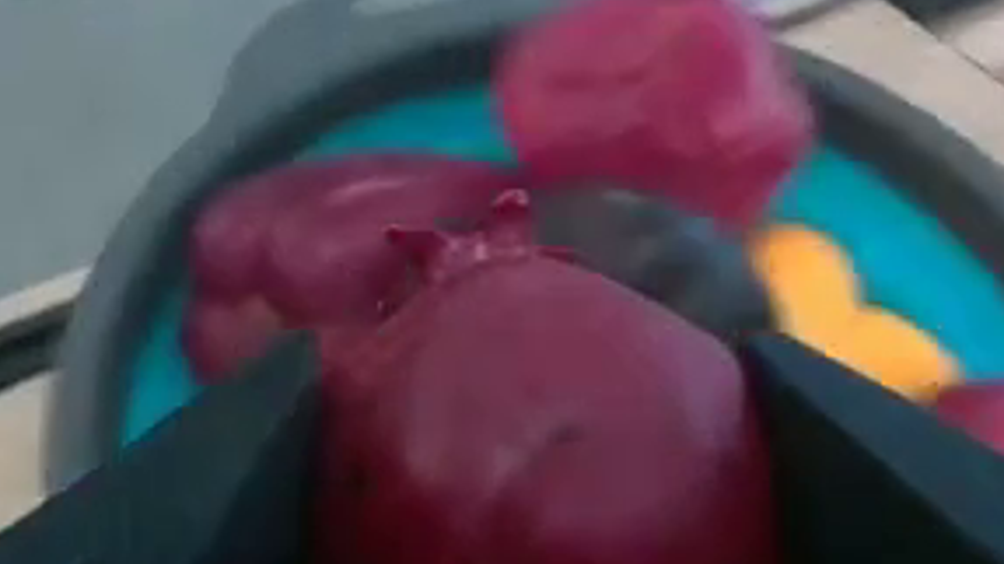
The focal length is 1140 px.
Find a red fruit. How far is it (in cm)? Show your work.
Location: (648, 92)
Opposite edges: (504, 53), (809, 118)
Size in pixels = √((809 − 504)² + (118 − 53)²) = 312 px
Physical size ≈ 6.4 cm
Distance = focal length × physical size / size in pixels = 1140 × 6.4 / 312 = 23.4 cm
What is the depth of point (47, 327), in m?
0.328
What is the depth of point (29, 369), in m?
0.314
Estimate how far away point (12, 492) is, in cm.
26.9
